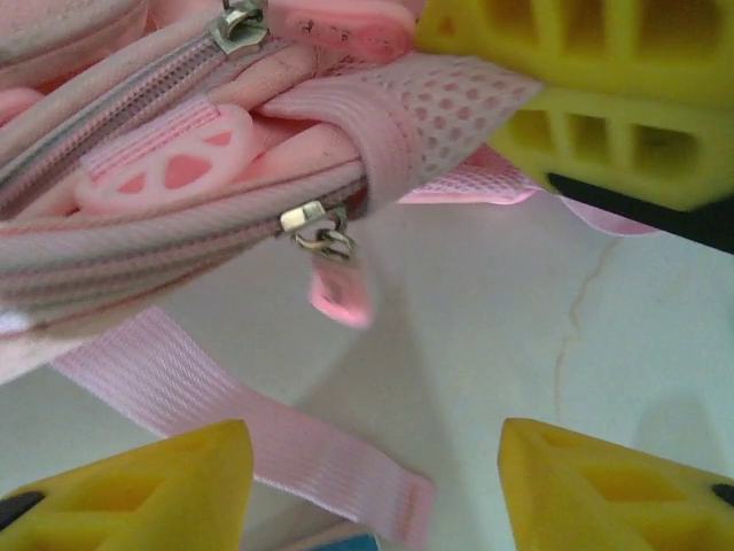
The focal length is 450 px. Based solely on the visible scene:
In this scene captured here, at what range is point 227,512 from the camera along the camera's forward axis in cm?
8.0

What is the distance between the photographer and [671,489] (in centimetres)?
6.3

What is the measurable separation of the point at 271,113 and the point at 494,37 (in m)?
0.04

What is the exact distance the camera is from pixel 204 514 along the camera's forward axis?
2.76 inches

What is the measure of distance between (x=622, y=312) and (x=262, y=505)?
0.19m

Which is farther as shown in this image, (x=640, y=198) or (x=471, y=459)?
(x=471, y=459)

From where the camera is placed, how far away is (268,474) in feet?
0.54

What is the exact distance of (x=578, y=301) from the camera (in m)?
0.22

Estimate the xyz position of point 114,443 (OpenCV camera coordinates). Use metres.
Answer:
(-0.093, 0.062, 0.164)

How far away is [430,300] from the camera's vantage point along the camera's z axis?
0.21m

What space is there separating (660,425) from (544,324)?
70 millimetres

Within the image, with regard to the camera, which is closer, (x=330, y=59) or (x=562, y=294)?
(x=330, y=59)

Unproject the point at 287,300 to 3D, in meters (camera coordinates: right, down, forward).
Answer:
(-0.034, 0.011, 0.193)

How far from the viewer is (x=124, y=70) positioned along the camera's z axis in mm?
89

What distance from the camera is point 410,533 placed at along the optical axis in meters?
0.17

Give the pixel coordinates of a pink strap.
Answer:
[293,442]

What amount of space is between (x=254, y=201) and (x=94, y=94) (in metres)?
0.04
